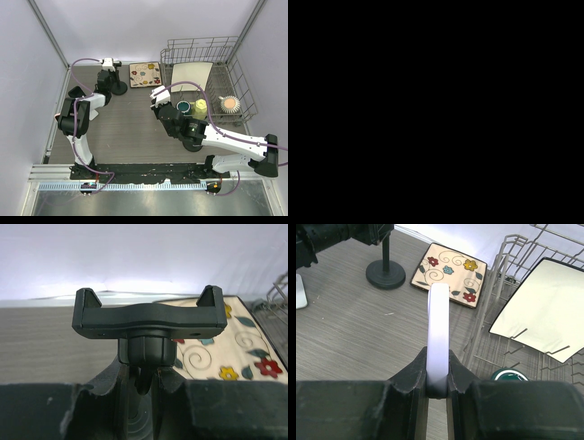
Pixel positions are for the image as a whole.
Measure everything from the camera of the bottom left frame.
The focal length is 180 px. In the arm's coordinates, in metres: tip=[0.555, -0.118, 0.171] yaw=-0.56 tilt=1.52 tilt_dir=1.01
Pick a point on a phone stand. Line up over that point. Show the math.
Phone stand: pixel (148, 316)
Spot straight below the gripper: (131, 402)
Error right in the image ≈ -0.003 m
Error up in the image ≈ -0.020 m, ignoring height (the point only appears above the landing spot because of the viewpoint)
Image right, in the arm's axes = (cos(yaw), sin(yaw)) = (cos(-0.56), sin(-0.56)) = (0.847, -0.531)
Image up, in the arm's axes = (-sin(yaw), cos(yaw)) = (0.531, 0.847)
Move = error right * image right + error up * image up = -0.003 * (0.847, -0.531) + (-0.020) * (0.531, 0.847) = (-0.013, -0.015) m
New position = tip + move = (0.555, -0.118) + (-0.013, -0.015) = (0.542, -0.133) m
Length of the move = sqrt((-0.013)^2 + (-0.015)^2) = 0.01985 m
Lined up before moving (within 0.02 m)? 0.01985 < 0.02, so yes
